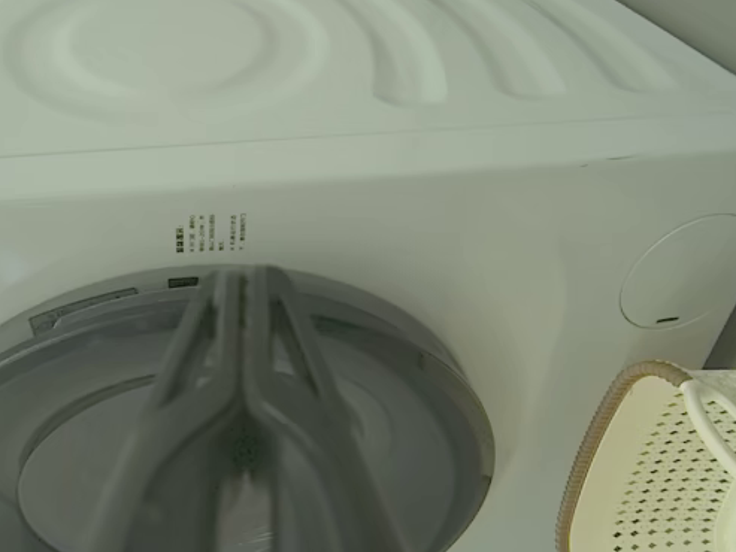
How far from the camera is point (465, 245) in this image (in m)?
0.53

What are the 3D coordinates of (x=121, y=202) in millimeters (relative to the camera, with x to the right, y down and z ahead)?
(-145, -43, 422)

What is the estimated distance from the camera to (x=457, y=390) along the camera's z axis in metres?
0.58

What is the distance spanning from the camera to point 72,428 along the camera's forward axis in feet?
1.56

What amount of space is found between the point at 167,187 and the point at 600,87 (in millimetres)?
319

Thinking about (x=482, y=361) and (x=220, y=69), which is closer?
(x=220, y=69)

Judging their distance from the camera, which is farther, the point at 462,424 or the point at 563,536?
the point at 563,536

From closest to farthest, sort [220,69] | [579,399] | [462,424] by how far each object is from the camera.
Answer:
1. [220,69]
2. [462,424]
3. [579,399]

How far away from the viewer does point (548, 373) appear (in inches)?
25.85

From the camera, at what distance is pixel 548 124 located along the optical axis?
1.648 ft

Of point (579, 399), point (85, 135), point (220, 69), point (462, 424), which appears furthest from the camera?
point (579, 399)

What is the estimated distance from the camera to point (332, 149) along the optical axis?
1.510 ft

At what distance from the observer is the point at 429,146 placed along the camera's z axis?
1.562 feet

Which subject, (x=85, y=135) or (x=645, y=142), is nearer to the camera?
(x=85, y=135)

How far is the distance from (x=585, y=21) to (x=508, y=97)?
171 mm

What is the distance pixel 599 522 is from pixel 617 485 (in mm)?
41

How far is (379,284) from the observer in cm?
54.0

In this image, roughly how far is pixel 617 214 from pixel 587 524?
32.0cm

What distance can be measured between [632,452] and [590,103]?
0.32m

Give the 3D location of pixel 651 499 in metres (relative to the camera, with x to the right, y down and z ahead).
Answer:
(0.246, 0.194, 0.722)

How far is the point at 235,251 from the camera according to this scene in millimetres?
474

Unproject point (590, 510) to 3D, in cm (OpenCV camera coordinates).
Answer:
(19.4, 20.7, 72.3)

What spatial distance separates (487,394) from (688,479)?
19.8 cm
